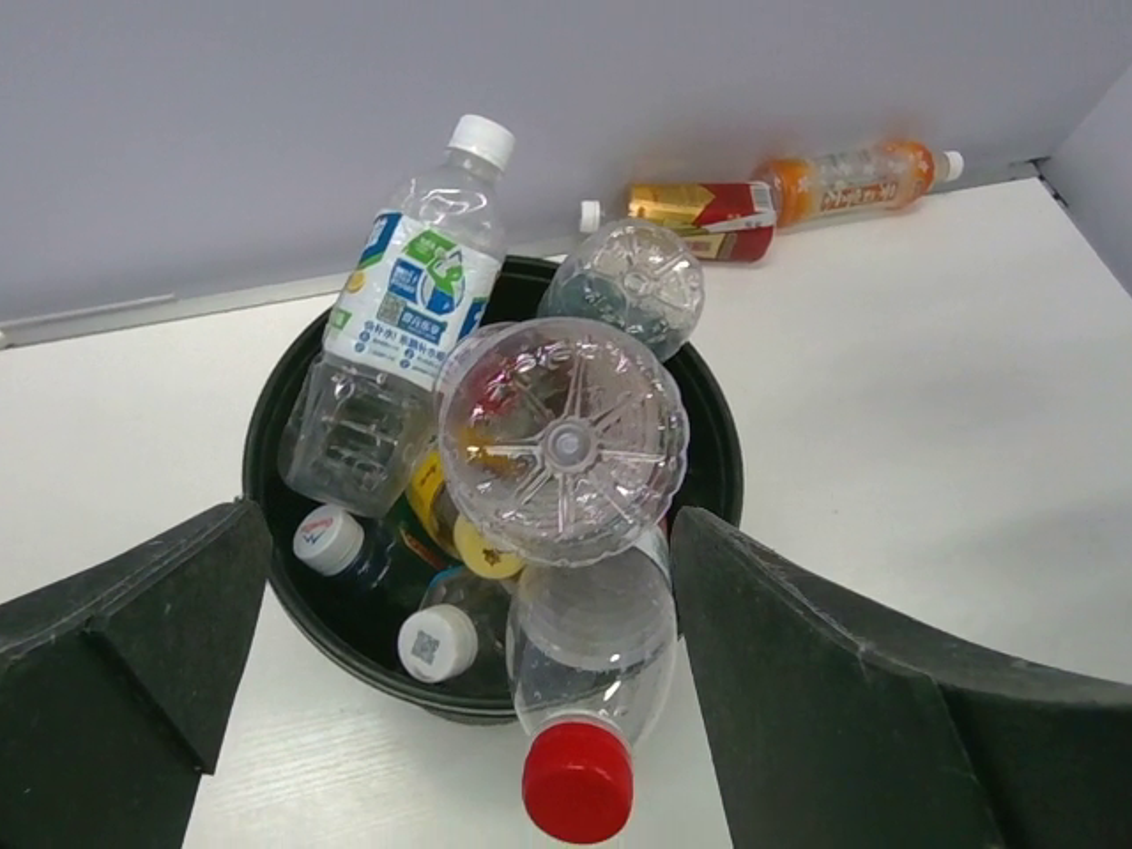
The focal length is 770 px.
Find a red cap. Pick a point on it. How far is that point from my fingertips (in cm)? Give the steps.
Where the fingertips would meet: at (464, 518), depth ≈ 14.9 cm
Red cap: at (575, 779), depth ≈ 21.0 cm
Forward = object depth − fingertip depth = 21.0 − 14.9 = 6.1 cm
Right of the fingertips ≈ 2.8 cm
Down from the fingertips ≈ 7.8 cm
Straight-line distance = √(forward² + right² + down²) = √(6.1² + 2.8² + 7.8²) = 10.3 cm
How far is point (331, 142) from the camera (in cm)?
64.0
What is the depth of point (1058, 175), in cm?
86.6
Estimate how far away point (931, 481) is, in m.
0.661
